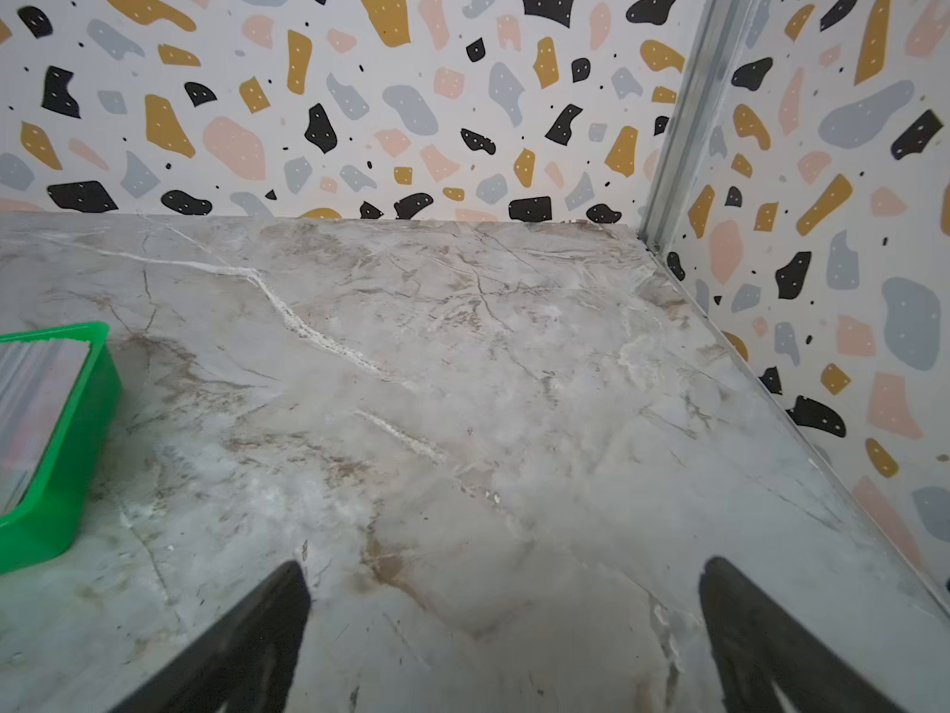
Prompt: Is the separation between the green tray at 83,421 and the tool tip below 500 mm?
Response: yes

